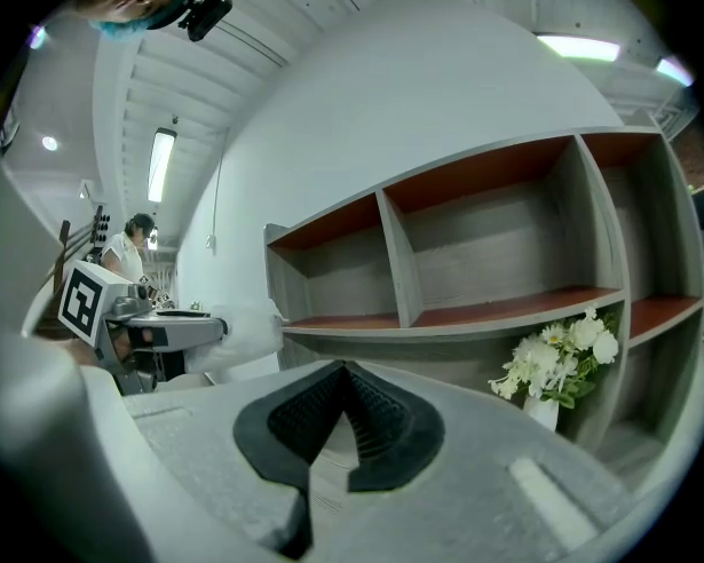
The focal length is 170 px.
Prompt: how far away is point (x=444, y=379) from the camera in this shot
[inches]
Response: I'd estimate 11.6in.

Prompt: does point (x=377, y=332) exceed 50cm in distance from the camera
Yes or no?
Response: no

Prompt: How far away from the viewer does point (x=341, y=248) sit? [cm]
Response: The depth is 43.3cm.

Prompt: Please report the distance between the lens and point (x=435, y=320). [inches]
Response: Depth: 8.9in.

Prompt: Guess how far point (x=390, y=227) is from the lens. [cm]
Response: Depth: 23.2cm.

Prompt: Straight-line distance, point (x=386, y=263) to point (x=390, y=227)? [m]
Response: It comes to 0.147m.

